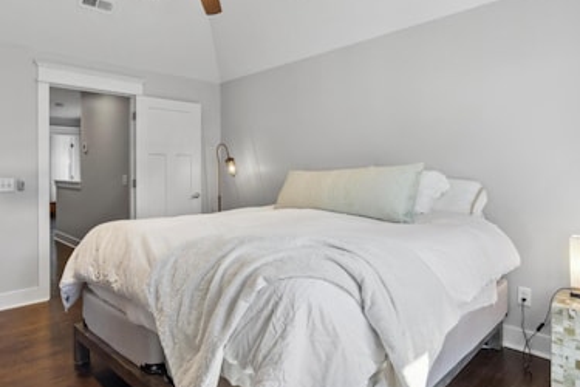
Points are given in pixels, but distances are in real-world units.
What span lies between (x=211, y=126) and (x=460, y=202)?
130 inches

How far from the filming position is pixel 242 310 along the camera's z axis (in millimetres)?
1227

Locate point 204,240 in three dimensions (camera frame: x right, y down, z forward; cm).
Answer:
(-38, 20, 172)

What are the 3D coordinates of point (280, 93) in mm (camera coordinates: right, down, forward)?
(-106, -1125, 4227)

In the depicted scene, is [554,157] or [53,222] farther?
[53,222]

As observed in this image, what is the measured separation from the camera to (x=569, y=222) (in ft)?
8.00

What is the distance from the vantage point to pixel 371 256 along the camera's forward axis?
4.65ft

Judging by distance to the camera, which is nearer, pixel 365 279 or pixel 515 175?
pixel 365 279

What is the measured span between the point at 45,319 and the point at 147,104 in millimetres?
2330

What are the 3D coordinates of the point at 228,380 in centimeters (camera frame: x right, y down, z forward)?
(-21, 63, 136)

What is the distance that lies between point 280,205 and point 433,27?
1858 mm

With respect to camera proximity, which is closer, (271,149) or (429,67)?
(429,67)

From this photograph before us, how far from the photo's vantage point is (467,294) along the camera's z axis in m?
1.79

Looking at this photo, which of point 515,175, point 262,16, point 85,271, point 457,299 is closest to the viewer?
point 457,299

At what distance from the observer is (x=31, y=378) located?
2.29 metres

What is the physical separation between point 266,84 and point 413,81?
1.84 m

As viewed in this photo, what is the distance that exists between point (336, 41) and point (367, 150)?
3.62 ft

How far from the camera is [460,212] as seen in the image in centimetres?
264

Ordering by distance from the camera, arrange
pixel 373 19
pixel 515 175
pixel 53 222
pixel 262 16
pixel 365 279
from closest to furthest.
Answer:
pixel 365 279 < pixel 515 175 < pixel 373 19 < pixel 262 16 < pixel 53 222

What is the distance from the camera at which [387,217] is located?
246 cm

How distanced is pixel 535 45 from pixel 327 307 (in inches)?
94.7

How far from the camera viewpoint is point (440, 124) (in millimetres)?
2978

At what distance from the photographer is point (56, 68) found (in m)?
3.55
